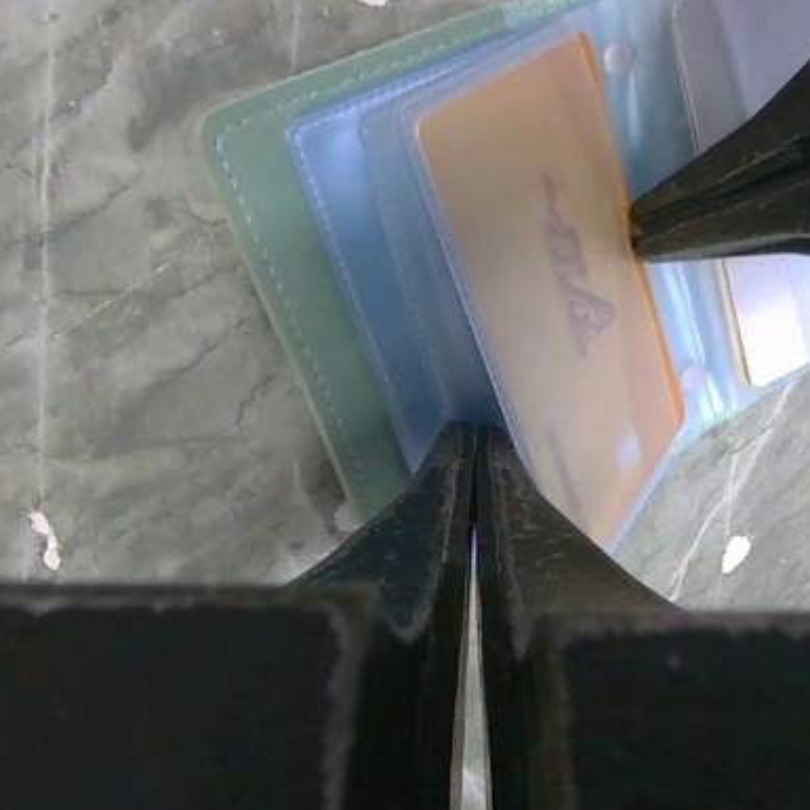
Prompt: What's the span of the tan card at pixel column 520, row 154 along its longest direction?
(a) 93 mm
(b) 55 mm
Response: (a)

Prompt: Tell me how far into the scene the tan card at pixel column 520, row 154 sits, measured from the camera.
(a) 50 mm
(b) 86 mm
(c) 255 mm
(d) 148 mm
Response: (d)

